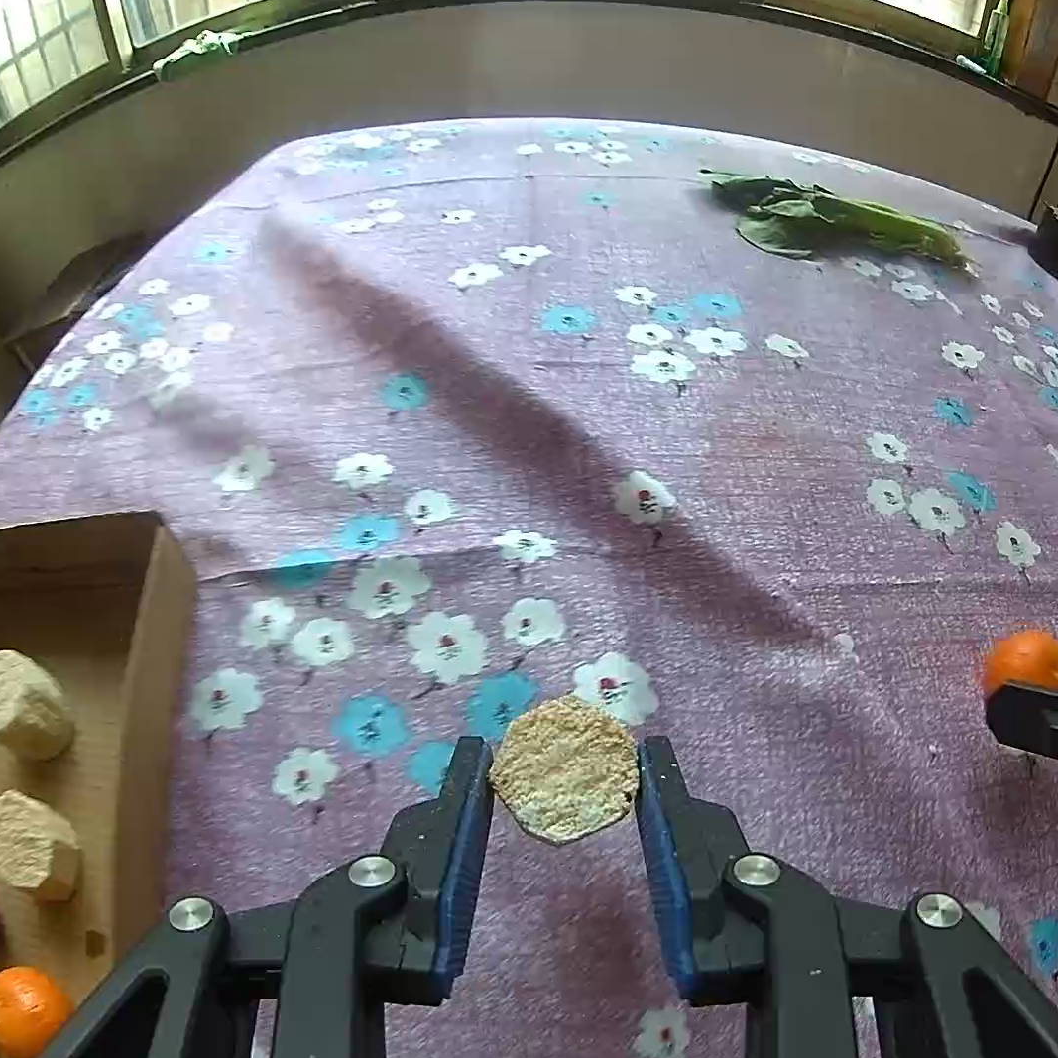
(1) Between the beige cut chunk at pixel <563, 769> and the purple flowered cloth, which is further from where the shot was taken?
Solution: purple flowered cloth
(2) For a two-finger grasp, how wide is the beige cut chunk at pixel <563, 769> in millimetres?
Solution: 28
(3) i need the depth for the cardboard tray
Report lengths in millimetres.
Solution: 188
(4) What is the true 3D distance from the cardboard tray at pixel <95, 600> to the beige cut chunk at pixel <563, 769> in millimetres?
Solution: 202
